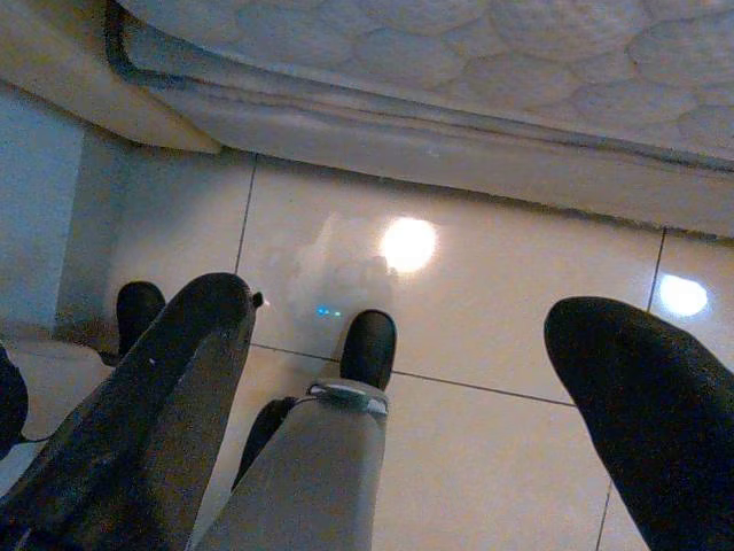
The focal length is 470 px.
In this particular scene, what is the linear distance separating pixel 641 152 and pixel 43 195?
0.596 meters

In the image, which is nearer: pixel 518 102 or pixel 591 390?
pixel 591 390

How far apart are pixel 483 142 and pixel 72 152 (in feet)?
1.556

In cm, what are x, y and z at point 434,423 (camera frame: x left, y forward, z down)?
(-9.6, 65.1, 20.7)

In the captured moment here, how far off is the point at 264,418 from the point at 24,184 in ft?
1.321

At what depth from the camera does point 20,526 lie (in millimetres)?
53

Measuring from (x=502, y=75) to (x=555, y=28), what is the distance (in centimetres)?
5.9

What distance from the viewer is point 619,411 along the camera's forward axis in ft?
0.264

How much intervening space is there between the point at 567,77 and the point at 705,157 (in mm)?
164

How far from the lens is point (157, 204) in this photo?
2.127 feet

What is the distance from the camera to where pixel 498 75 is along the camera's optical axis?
0.912 ft

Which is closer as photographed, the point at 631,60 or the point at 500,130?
the point at 631,60

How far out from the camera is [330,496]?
0.200 metres

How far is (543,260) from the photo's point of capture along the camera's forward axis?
633 millimetres

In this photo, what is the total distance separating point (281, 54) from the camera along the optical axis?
311mm

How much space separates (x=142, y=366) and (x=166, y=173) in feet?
2.107

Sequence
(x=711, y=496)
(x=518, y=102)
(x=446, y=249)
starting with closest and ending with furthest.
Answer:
(x=711, y=496) → (x=518, y=102) → (x=446, y=249)

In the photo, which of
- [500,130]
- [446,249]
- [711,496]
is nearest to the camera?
[711,496]

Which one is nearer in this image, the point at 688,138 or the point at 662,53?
the point at 662,53

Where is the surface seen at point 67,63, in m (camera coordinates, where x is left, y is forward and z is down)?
(0.224, 0.352, -0.159)

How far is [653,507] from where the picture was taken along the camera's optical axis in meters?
0.073

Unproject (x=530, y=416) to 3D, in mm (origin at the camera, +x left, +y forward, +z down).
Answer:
(-229, 647, 196)

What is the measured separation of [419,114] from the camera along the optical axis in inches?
14.46
